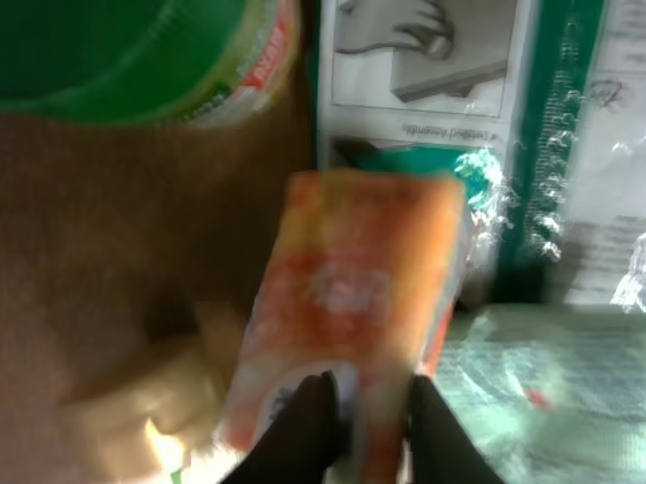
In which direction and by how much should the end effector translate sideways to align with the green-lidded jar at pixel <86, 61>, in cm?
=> 4.2 left
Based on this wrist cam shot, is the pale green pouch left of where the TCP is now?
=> no
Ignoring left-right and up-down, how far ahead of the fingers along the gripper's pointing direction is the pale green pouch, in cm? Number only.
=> 2.4
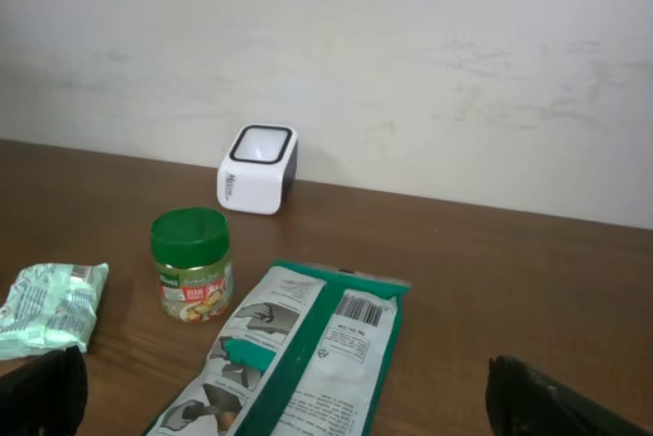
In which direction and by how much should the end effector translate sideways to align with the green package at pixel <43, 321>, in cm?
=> 18.3 left
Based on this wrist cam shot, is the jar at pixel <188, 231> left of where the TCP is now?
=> yes
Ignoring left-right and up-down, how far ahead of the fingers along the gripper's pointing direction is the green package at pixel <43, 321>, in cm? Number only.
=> 18.4
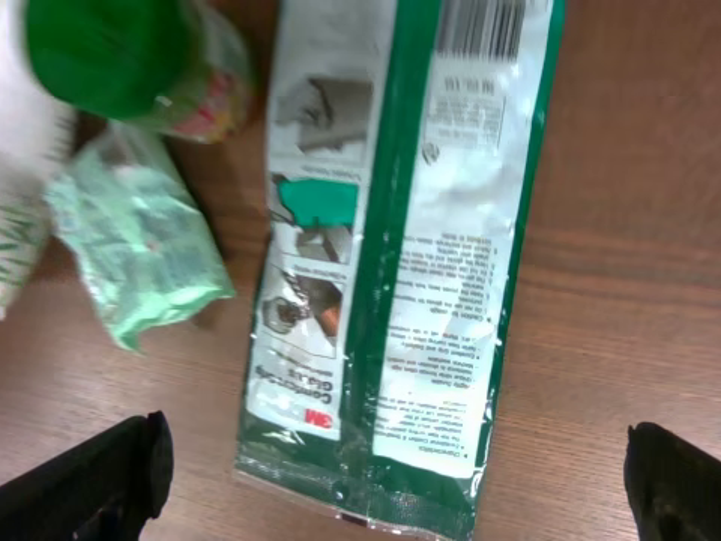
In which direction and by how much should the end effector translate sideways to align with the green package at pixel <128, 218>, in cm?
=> 14.0 left
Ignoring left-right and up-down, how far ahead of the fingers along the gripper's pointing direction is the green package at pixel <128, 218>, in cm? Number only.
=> 17.5
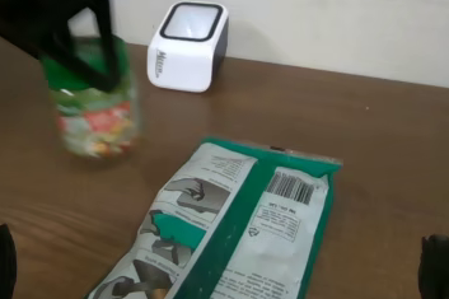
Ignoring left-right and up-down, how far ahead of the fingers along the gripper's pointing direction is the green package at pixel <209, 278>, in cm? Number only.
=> 13.0
